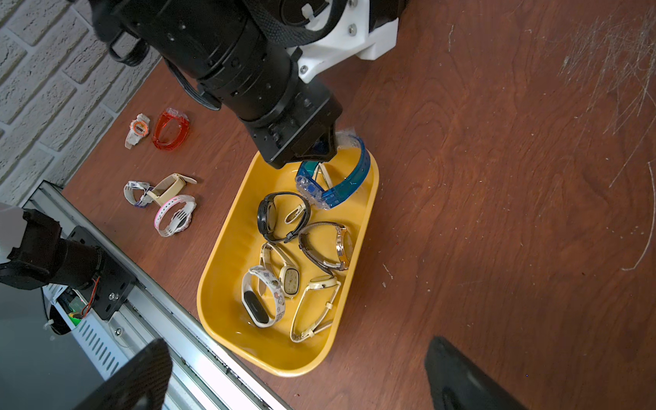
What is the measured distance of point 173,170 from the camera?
44.1 centimetres

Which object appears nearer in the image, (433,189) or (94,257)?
(433,189)

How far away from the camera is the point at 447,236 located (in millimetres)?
320

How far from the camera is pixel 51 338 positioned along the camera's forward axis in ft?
1.169

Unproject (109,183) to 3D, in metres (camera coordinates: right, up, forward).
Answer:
(-0.428, 0.039, 0.462)

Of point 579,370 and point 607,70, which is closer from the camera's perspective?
point 579,370

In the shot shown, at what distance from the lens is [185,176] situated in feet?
1.412

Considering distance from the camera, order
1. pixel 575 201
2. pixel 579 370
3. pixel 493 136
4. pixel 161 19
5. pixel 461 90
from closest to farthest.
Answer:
pixel 161 19 → pixel 579 370 → pixel 575 201 → pixel 493 136 → pixel 461 90

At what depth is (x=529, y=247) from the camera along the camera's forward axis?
0.301 meters

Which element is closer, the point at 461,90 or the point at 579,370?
the point at 579,370

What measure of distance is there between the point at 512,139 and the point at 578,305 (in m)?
0.182

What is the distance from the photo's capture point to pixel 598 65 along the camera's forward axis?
14.52 inches

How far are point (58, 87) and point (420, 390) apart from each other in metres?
0.818

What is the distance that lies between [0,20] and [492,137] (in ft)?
2.720

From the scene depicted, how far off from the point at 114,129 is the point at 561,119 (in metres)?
0.770

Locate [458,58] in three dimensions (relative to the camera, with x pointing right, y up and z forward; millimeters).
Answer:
(191, 203, 414)

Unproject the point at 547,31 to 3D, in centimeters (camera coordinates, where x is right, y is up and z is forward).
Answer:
(30.3, 22.6, 40.2)

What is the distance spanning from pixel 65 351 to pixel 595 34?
0.850 meters

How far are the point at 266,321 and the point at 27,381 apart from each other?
395 millimetres

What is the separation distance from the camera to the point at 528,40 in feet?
1.320

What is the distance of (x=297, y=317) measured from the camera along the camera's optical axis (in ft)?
1.003

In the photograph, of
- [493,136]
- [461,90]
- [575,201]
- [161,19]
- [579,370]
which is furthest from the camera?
[461,90]

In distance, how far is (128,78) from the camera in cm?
60.9
